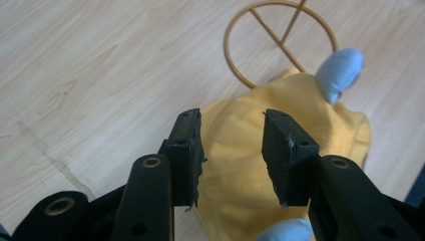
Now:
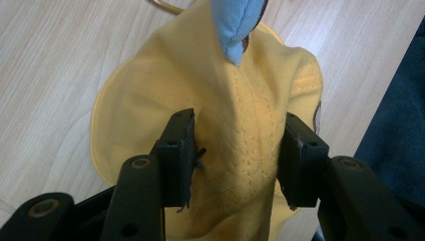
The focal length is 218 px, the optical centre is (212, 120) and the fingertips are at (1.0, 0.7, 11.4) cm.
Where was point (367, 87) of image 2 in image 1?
[404, 162]
